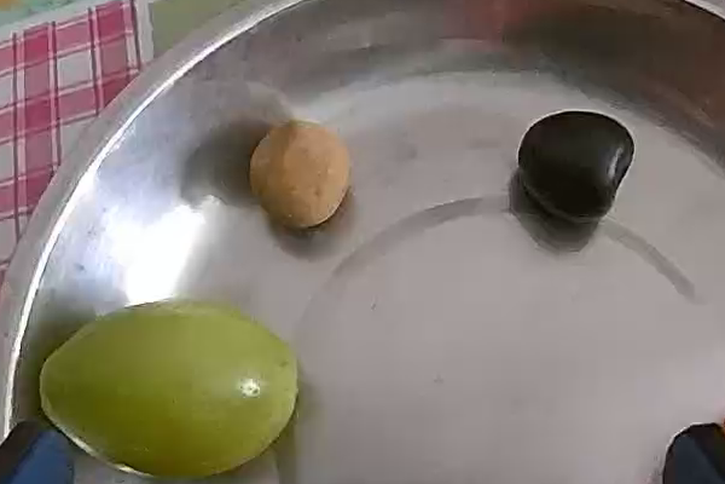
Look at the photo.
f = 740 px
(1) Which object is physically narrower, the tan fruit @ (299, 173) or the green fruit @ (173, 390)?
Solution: The tan fruit
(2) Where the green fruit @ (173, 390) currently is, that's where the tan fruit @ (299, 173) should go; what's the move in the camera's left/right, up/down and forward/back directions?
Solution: Left: 2.2 cm, down: 4.4 cm and back: 3.6 cm
